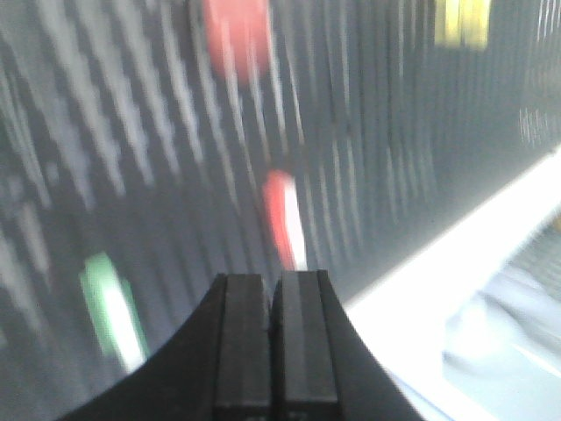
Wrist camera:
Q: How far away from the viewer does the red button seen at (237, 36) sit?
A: 26.8 cm
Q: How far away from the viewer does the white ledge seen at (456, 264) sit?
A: 45.5 cm
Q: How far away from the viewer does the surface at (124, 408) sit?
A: 6.2 cm
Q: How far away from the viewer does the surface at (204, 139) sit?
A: 27.4 cm
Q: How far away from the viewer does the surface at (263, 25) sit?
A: 27.7 cm
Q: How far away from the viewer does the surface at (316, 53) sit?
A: 31.0 cm
